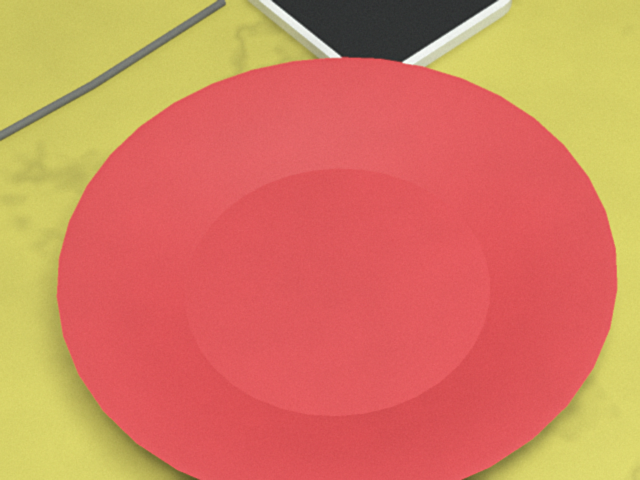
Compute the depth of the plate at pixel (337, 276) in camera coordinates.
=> 16.6 inches
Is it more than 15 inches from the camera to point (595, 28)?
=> Yes
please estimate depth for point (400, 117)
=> 17.8 inches
